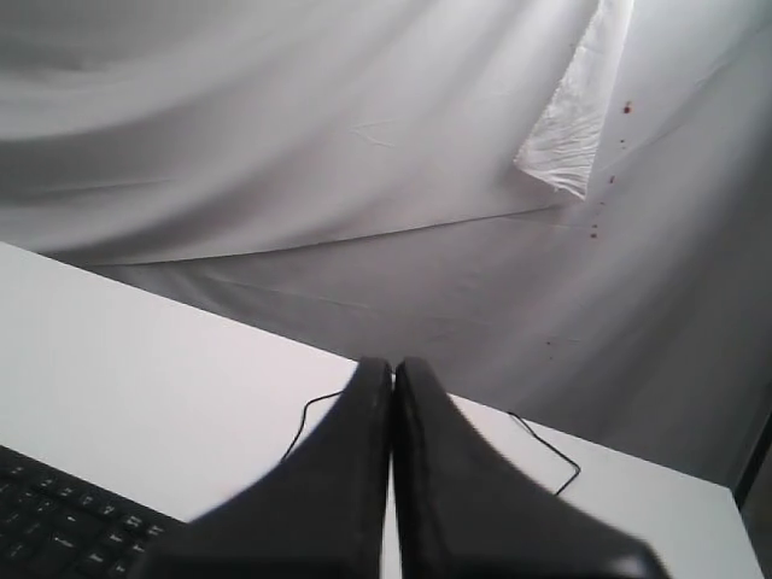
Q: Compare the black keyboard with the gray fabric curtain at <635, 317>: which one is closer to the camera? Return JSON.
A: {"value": "black keyboard"}
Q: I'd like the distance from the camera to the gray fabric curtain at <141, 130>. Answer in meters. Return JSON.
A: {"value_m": 1.275}
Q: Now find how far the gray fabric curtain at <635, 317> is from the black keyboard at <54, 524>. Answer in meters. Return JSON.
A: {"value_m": 1.091}
